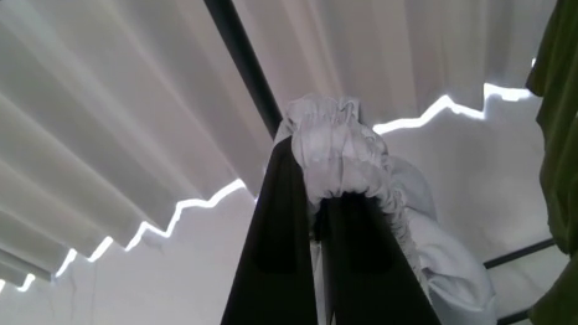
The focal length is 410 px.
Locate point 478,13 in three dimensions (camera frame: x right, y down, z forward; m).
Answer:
(0.549, -0.435, 1.183)

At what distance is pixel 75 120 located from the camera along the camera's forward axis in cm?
113.7

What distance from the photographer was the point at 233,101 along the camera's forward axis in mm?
1255

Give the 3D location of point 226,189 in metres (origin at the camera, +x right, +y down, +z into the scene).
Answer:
(-0.241, 0.103, 1.537)

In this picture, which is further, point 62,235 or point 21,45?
point 62,235

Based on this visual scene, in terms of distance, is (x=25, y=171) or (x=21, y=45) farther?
(x=25, y=171)

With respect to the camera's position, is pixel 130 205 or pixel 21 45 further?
pixel 130 205

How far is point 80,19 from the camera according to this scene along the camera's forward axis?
0.917 meters

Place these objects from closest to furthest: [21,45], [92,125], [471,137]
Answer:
[21,45] → [92,125] → [471,137]

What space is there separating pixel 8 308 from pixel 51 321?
0.833 feet

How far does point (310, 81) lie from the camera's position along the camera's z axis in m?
1.257

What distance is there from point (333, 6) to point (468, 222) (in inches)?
29.40

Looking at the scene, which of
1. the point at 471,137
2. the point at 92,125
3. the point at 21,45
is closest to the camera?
the point at 21,45

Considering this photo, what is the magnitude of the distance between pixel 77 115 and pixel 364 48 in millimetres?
856

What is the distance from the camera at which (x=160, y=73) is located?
1087mm

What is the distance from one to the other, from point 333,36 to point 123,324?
1.169m

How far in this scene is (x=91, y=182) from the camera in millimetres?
1313

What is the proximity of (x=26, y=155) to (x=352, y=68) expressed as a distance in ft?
3.331

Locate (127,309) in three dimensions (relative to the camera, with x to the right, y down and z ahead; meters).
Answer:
(-0.572, 0.520, 1.394)

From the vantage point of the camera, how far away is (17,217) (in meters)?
1.333

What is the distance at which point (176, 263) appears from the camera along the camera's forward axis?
144.3cm

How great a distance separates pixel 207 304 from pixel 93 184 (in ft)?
1.820

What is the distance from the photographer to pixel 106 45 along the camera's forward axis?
3.235ft
